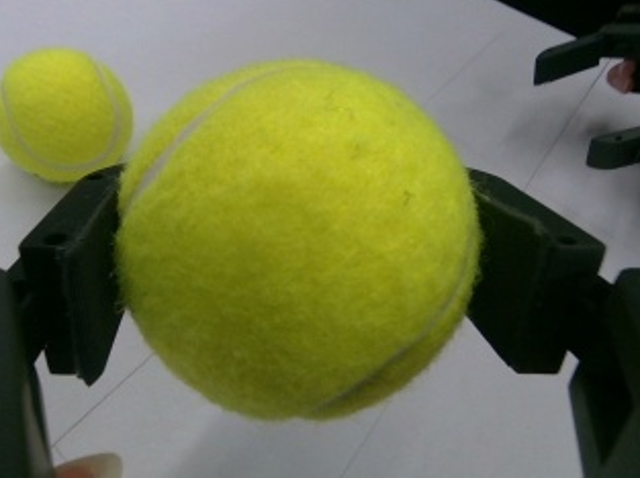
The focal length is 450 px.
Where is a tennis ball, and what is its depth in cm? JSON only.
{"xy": [297, 235], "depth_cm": 7.1}
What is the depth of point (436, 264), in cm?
7.4
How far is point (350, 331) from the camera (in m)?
0.07
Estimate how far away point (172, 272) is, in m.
0.08
